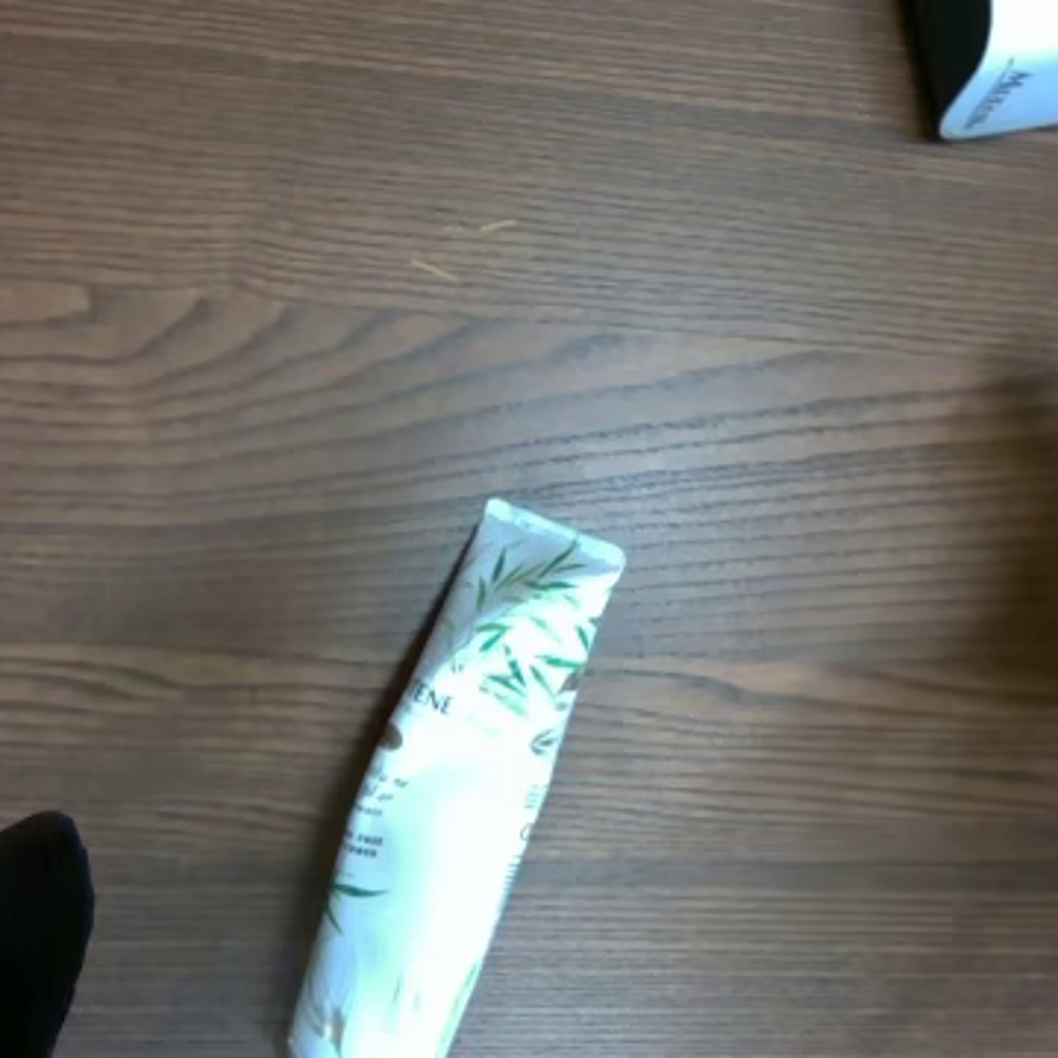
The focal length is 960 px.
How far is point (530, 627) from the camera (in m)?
0.30
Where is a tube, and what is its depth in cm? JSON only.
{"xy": [454, 789], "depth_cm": 29.2}
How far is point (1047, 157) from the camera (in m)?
0.39
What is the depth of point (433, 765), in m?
0.29
